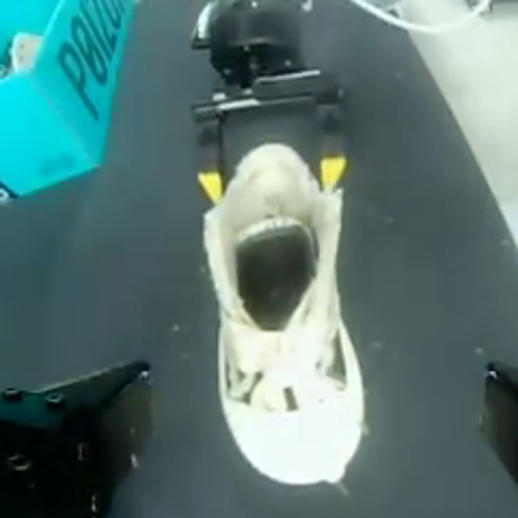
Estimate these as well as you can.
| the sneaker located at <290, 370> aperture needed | 75 mm |
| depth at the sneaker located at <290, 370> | 259 mm |
